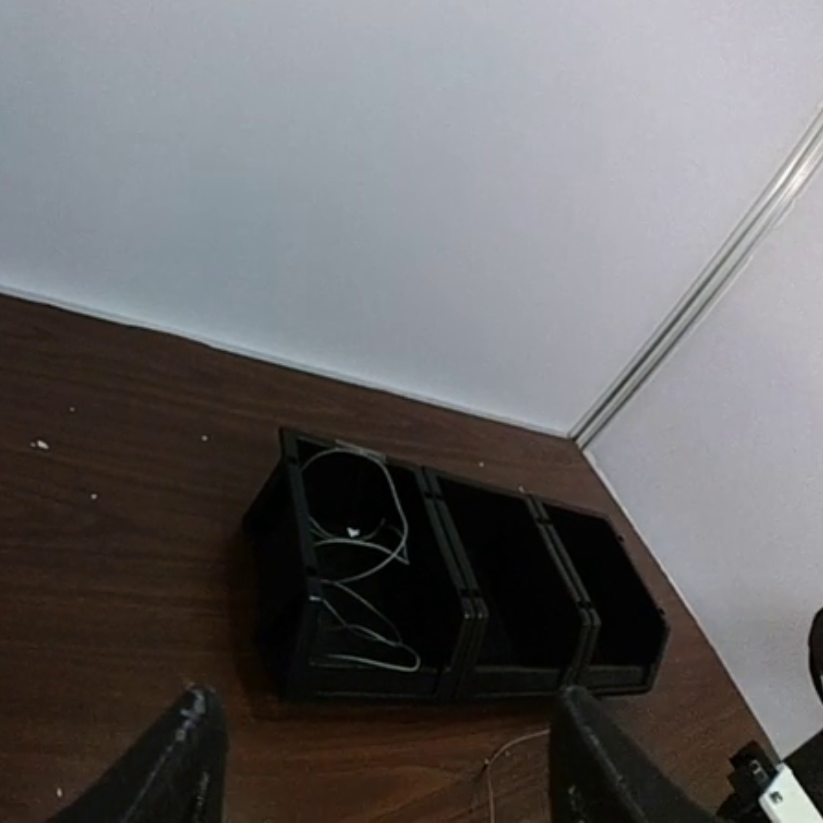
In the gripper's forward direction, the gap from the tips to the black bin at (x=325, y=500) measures 33 centimetres.
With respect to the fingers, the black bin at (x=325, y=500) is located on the left.
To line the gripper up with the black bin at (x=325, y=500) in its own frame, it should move 5 centimetres left and 18 centimetres down.
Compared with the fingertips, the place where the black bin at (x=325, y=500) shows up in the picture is higher.
